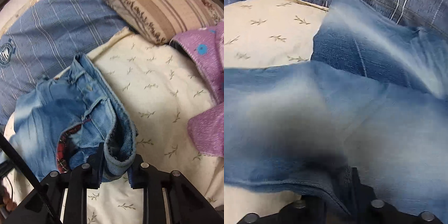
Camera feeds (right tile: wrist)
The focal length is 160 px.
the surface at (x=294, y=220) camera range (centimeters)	6.2
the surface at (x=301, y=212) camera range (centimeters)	6.9
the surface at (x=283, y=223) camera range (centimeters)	5.8
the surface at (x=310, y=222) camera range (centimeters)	6.5
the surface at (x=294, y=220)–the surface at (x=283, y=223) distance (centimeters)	0.6
